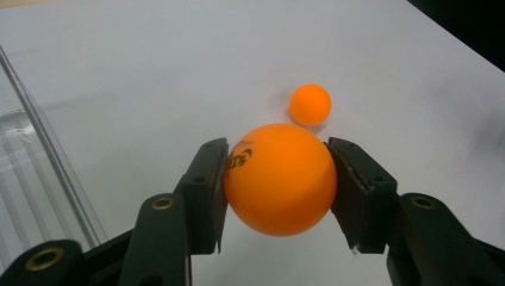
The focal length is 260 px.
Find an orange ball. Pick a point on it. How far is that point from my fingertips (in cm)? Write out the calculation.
Where the fingertips would meet: at (274, 160), depth: about 11.4 cm
Orange ball: at (280, 179), depth: about 6.8 cm
Forward = object depth - fingertip depth = 6.8 - 11.4 = -4.6 cm
Right of the fingertips: about -0.2 cm
Down from the fingertips: about 0.2 cm
Straight-line distance = sqrt(forward^2 + right^2 + down^2) = sqrt((-4.6)^2 + (-0.2)^2 + 0.2^2) = 4.6 cm
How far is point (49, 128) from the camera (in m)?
0.193
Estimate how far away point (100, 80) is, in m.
0.224
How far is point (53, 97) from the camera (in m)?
0.205
